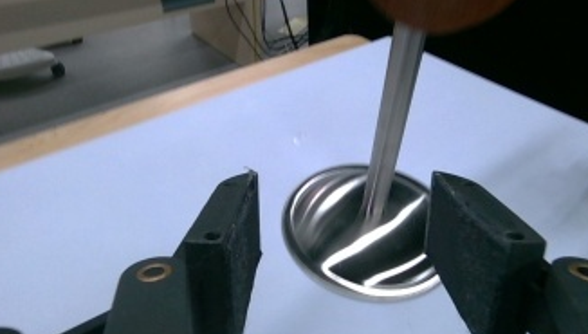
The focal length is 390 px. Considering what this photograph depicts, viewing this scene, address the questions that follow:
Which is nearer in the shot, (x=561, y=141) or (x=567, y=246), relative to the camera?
(x=567, y=246)

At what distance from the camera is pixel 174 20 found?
85.60 inches

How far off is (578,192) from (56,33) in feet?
4.556

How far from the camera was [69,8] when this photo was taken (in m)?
1.209

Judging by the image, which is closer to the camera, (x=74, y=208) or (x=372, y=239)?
(x=372, y=239)

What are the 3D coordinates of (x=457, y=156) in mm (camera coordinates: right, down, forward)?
(167, -11, 396)

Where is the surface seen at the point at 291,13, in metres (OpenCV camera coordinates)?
(-0.013, -0.818, 2.111)

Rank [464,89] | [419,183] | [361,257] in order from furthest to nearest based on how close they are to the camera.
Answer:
[464,89]
[419,183]
[361,257]

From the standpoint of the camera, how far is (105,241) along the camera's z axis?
0.306m

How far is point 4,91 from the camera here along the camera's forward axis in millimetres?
1580

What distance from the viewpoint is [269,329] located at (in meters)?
0.254

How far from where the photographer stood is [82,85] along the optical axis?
1631mm

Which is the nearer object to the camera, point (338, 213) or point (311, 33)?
point (338, 213)

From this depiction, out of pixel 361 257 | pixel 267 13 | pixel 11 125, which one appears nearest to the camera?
pixel 361 257

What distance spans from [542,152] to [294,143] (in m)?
0.259

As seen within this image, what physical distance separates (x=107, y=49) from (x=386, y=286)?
1990mm

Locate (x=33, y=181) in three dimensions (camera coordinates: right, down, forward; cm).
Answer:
(-23.5, 1.3, 35.4)

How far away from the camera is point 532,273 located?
0.225 feet

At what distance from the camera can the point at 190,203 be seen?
0.339 meters

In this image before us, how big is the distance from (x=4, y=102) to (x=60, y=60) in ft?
1.182

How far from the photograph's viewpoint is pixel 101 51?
1.872 meters

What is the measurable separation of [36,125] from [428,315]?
1558mm
